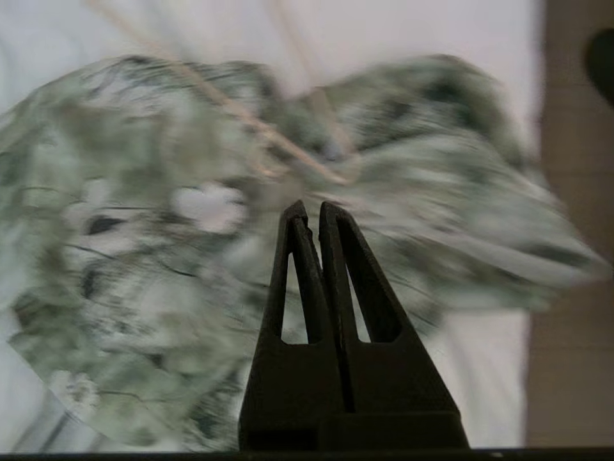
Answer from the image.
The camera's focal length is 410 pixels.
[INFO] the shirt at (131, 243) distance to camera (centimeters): 26
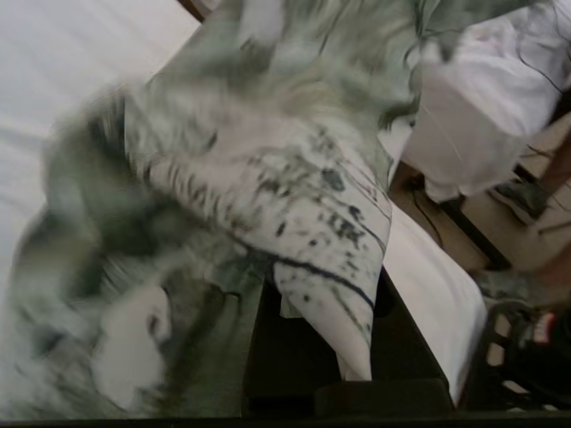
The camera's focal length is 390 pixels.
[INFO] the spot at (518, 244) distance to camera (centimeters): 164
